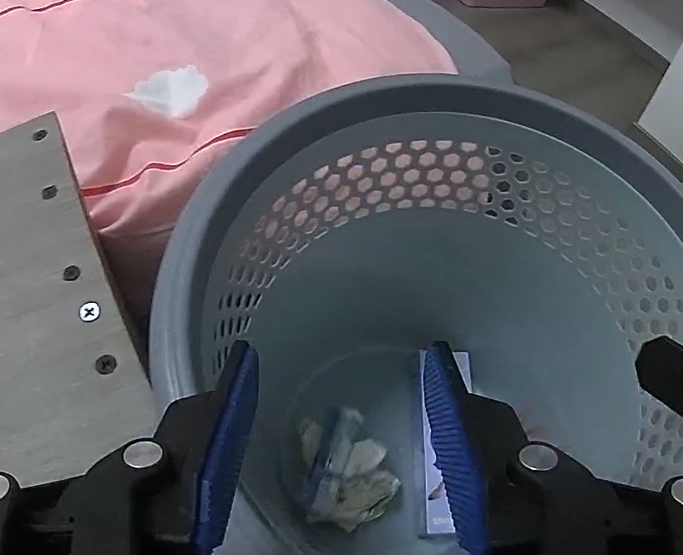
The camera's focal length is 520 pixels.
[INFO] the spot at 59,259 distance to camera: 19.8 cm
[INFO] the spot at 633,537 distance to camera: 6.4 cm
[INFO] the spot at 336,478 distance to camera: 35.6 cm
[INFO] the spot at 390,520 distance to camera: 36.3 cm
